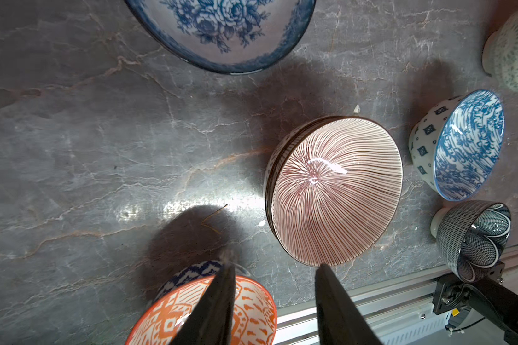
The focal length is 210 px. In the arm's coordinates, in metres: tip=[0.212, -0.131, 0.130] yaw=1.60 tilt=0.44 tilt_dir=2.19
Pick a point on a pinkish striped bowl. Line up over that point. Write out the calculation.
Pinkish striped bowl: pixel (334, 169)
Spot straight below the gripper: (229, 182)
Offset right in the image ≈ 0.098 m
Offset up in the image ≈ 0.010 m
Image right, in the arm's axes = (cos(yaw), sin(yaw)) = (cos(1.60), sin(1.60)) = (-0.029, 1.000)
Image up, in the arm's axes = (-sin(yaw), cos(yaw)) = (-1.000, -0.029)
Move = offset right × image right + offset up × image up = 0.098 × (-0.029, 1.000) + 0.010 × (-1.000, -0.029) = (-0.013, 0.098) m
Target = tip + move = (0.212, -0.131) + (-0.013, 0.098) = (0.199, -0.033) m
Length of the move = √((-0.013)² + 0.098²) = 0.099 m
Lined up before moving (within 0.02 m)? 0.099 ≥ 0.02, so no
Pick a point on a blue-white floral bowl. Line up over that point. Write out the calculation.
Blue-white floral bowl: pixel (229, 17)
Spot straight below the gripper: (229, 182)
Offset right in the image ≈ 0.006 m
Offset up in the image ≈ 0.131 m
Image right, in the arm's axes = (cos(yaw), sin(yaw)) = (cos(1.60), sin(1.60)) = (-0.029, 1.000)
Image up, in the arm's axes = (-sin(yaw), cos(yaw)) = (-1.000, -0.029)
Move = offset right × image right + offset up × image up = 0.006 × (-0.029, 1.000) + 0.131 × (-1.000, -0.029) = (-0.131, 0.002) m
Target = tip + move = (0.212, -0.131) + (-0.131, 0.002) = (0.081, -0.129) m
Length of the move = √((-0.131)² + 0.002²) = 0.131 m
Lined up before moving (within 0.02 m)? 0.131 ≥ 0.02, so no
